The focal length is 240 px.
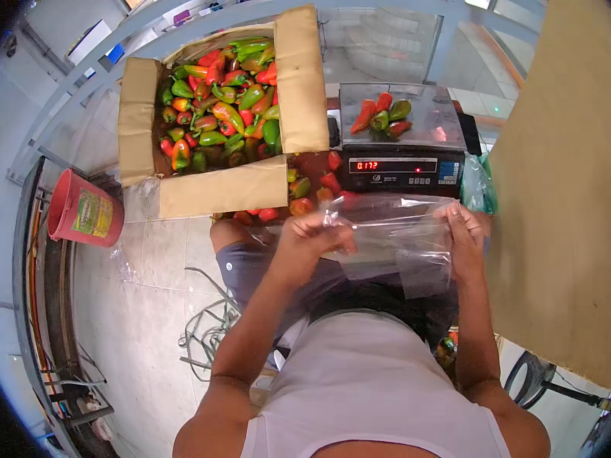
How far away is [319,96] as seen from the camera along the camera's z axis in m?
0.349

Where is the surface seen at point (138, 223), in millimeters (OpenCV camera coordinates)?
(-1149, -18, 1322)

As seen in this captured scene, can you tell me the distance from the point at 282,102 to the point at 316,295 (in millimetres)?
373

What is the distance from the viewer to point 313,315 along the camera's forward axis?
468mm

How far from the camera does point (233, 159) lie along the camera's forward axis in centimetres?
46.8

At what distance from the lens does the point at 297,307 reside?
0.472 m

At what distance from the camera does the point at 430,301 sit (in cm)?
41.7

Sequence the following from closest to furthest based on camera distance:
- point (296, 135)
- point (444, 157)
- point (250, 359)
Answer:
point (250, 359) < point (296, 135) < point (444, 157)

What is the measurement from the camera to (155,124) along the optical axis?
455mm

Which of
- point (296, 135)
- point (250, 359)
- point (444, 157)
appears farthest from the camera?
point (444, 157)

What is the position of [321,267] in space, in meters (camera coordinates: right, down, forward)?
(0.030, 0.074, 0.450)

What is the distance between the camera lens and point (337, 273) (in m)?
0.444

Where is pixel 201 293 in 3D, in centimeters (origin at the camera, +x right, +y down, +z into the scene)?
(-54.3, 34.1, 111.2)

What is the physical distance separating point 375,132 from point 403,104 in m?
0.111

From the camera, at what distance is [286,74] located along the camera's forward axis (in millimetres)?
344

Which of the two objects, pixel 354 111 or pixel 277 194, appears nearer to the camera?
pixel 277 194

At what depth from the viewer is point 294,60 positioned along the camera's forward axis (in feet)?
1.106

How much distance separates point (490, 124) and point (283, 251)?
1.417 metres

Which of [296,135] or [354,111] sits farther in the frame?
[354,111]

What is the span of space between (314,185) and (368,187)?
0.144m

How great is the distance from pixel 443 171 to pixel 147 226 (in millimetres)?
1612

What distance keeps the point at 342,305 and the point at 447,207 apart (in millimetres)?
275
